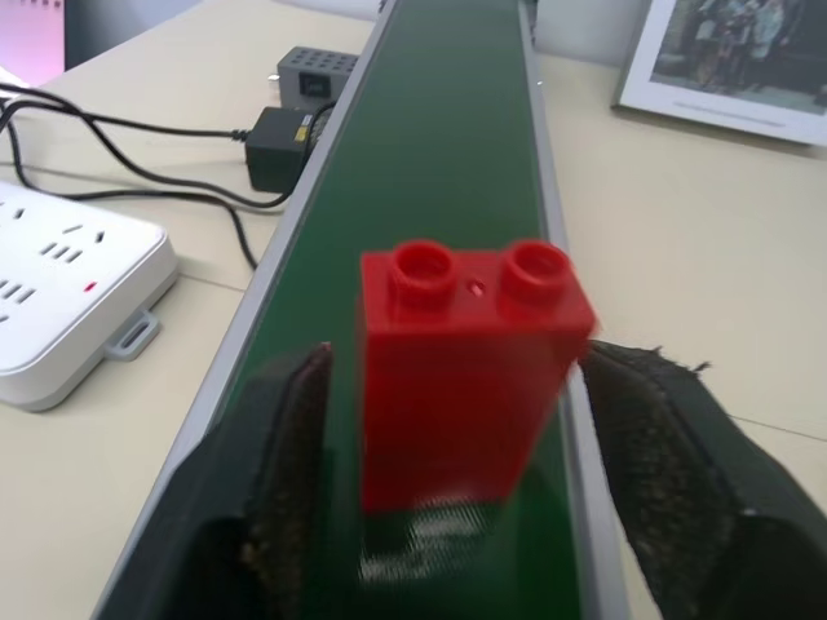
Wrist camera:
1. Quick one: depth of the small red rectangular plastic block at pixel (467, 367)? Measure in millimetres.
From where the picture was taken, the small red rectangular plastic block at pixel (467, 367) is about 82 mm away.
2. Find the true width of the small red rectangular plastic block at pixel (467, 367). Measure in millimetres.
The breadth of the small red rectangular plastic block at pixel (467, 367) is about 33 mm.
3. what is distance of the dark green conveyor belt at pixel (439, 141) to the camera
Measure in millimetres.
The dark green conveyor belt at pixel (439, 141) sits 220 mm from the camera.
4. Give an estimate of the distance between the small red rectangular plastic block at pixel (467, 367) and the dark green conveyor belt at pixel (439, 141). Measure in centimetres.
The direct distance between the small red rectangular plastic block at pixel (467, 367) and the dark green conveyor belt at pixel (439, 141) works out to 16.0 cm.
